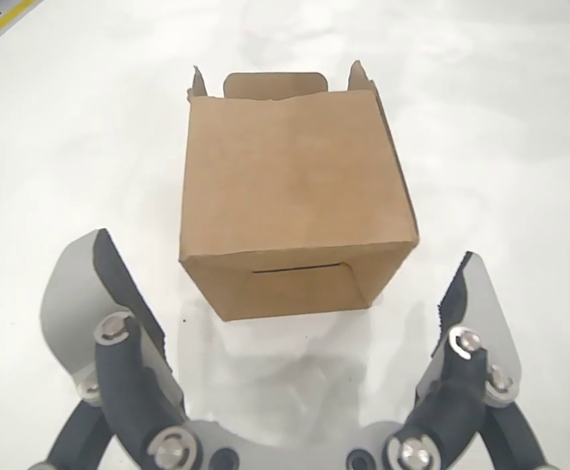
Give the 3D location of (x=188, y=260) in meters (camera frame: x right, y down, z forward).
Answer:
(-0.030, 0.008, 0.102)

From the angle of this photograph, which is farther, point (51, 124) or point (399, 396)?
point (51, 124)

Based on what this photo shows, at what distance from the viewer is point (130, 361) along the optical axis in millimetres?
75

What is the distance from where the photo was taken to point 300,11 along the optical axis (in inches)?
12.81

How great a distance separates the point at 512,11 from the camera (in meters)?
0.336

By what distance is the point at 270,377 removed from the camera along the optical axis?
15.7 cm

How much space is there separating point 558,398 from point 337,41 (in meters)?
0.320

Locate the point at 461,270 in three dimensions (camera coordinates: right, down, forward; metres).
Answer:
(0.059, 0.012, 0.103)

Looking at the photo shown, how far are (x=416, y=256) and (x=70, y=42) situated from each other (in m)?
0.367

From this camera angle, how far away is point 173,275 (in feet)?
0.609

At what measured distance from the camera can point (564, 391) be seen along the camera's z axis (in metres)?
0.149

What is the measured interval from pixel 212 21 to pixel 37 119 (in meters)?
0.186

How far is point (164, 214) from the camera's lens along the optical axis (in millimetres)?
207

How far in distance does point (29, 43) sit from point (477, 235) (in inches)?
16.97

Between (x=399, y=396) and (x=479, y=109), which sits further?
(x=479, y=109)

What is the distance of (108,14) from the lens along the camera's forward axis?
1.076 ft

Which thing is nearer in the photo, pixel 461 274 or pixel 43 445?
pixel 461 274

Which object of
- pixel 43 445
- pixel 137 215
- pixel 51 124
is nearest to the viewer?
pixel 43 445

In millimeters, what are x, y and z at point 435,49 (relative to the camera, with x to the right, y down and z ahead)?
(144, -177, 296)

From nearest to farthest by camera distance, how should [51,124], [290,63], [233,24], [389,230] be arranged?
1. [389,230]
2. [51,124]
3. [290,63]
4. [233,24]

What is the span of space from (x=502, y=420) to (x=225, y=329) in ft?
0.423

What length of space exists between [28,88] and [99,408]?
31.2 cm

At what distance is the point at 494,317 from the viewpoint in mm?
89
